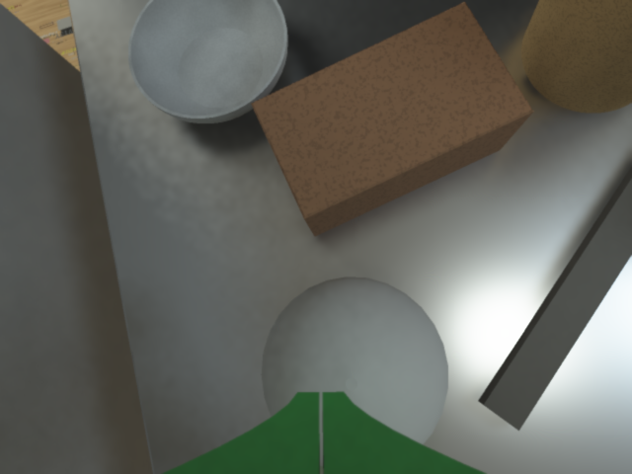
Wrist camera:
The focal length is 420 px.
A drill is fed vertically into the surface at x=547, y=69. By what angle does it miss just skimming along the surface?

about 5°

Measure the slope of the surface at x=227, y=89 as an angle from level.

about 0°

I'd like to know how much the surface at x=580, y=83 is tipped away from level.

about 85°

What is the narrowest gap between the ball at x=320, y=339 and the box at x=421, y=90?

about 2.7 cm

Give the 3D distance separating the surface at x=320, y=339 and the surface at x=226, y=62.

about 16.8 cm

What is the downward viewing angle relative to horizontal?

about 78°

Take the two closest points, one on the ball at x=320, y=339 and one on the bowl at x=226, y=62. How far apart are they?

about 9.4 cm

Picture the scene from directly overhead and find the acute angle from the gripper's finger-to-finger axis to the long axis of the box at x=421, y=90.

about 24°

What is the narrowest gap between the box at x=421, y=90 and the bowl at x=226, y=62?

about 1.1 cm

